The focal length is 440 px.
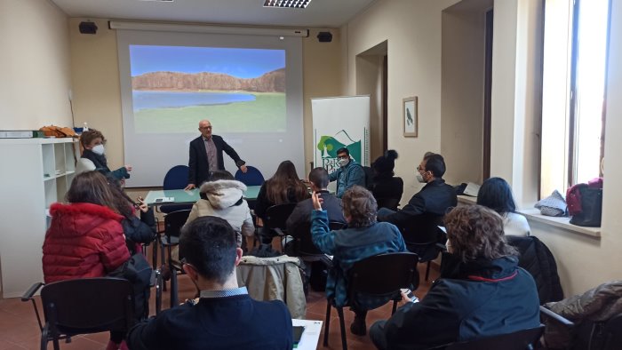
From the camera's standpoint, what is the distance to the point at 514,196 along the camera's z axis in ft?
11.0

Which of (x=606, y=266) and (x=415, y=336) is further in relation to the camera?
(x=606, y=266)

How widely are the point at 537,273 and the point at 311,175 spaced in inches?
66.0

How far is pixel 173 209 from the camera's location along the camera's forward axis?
178 inches

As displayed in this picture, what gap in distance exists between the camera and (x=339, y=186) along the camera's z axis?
498 centimetres

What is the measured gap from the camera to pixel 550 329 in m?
2.28

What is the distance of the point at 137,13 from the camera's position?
6051 millimetres

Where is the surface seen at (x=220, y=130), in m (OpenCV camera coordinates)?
(-1.39, -0.69, 6.76)

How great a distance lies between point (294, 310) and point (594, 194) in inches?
74.7

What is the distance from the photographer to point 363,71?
6453 millimetres

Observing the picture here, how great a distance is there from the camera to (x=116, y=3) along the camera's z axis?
18.4ft

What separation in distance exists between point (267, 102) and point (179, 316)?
589 centimetres

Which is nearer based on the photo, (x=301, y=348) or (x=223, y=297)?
(x=223, y=297)

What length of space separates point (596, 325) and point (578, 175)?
1481 millimetres

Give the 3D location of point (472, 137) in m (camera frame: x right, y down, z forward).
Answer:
(1.62, -0.38, 4.41)

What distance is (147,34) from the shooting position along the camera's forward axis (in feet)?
20.8

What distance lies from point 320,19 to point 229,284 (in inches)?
232

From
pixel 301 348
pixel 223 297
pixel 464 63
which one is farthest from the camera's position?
pixel 464 63

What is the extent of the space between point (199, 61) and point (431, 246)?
4.63m

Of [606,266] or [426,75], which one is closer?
[606,266]

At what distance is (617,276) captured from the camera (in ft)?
7.99

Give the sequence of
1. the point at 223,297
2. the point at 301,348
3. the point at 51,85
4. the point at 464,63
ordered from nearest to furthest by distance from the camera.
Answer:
the point at 223,297
the point at 301,348
the point at 464,63
the point at 51,85

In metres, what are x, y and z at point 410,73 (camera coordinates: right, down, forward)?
(1.11, -1.13, 4.89)
